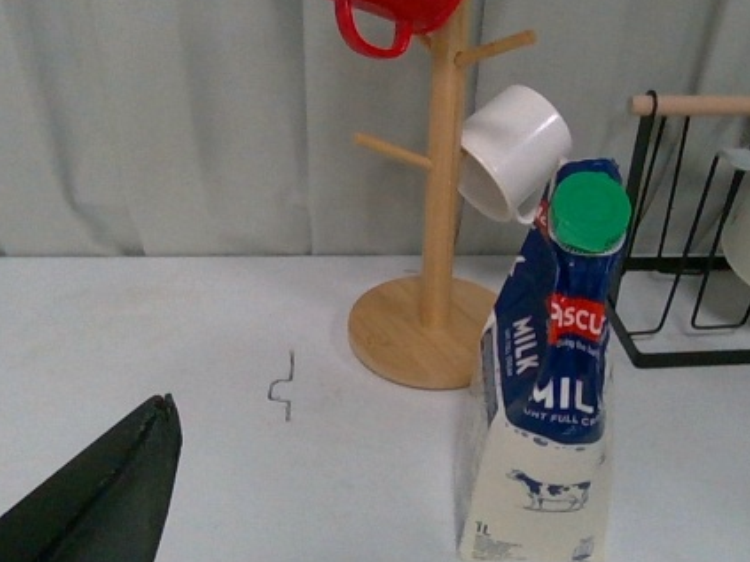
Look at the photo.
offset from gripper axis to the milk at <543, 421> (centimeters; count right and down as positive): [5, 13]
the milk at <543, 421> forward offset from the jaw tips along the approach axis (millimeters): 137
